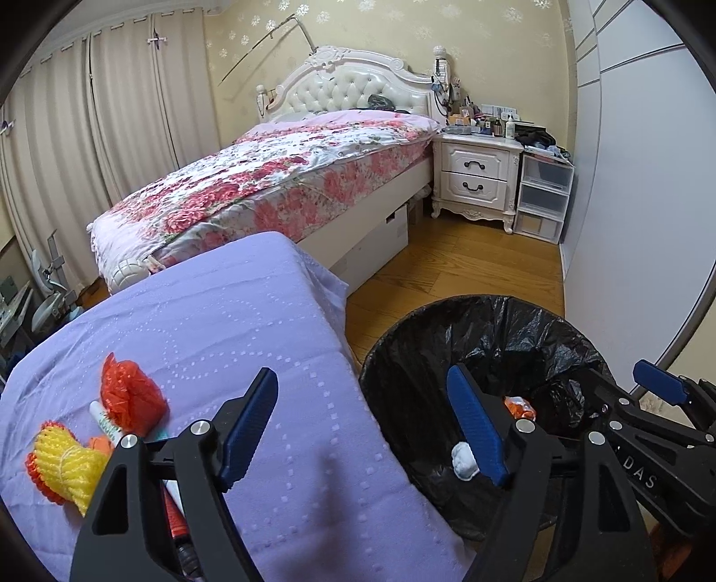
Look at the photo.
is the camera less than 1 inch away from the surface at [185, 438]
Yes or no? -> no
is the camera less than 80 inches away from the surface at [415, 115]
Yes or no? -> yes
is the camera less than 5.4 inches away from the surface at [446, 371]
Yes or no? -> no
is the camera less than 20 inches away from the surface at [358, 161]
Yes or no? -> no
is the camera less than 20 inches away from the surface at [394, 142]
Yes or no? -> no
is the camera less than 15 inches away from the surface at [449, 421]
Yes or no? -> yes
